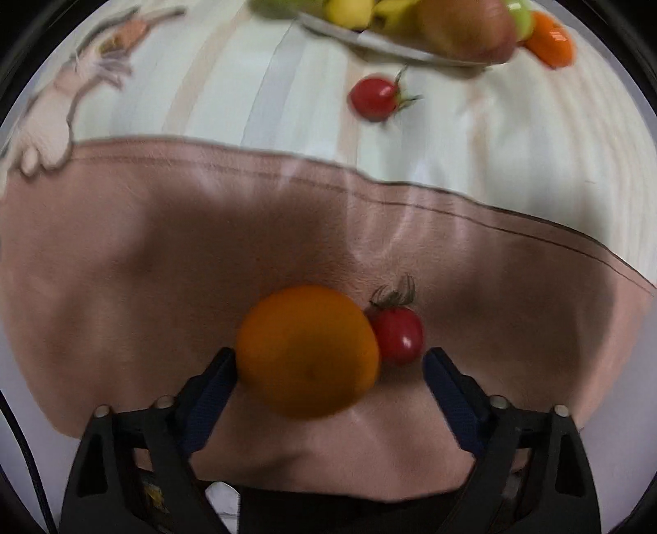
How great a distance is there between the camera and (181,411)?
6.6 centimetres

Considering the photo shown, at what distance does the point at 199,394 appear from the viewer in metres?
0.076

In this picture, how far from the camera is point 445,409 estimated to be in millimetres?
84

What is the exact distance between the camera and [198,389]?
0.260ft
